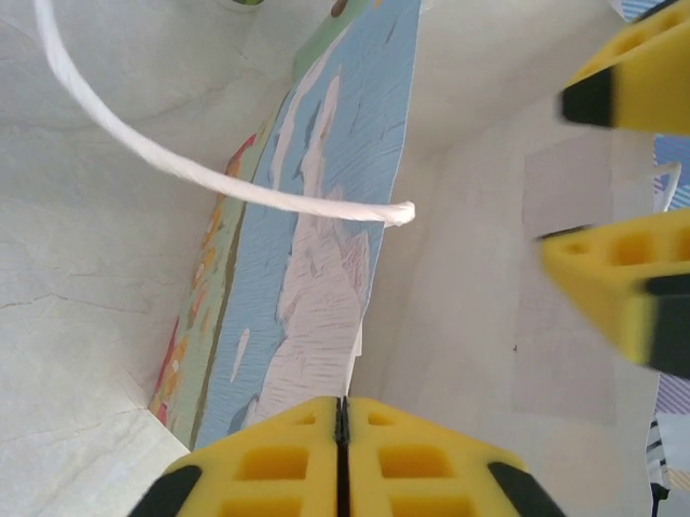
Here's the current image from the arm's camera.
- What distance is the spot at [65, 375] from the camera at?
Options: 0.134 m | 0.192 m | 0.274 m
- 0.274 m
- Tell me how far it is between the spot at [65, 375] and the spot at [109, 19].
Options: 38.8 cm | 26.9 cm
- 26.9 cm
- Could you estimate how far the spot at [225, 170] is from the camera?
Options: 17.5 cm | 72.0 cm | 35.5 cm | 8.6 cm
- 35.5 cm
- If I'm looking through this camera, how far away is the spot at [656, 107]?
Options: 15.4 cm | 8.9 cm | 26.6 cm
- 15.4 cm
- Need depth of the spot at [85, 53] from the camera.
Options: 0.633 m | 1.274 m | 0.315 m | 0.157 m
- 0.315 m
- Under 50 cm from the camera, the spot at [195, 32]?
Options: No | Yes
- Yes
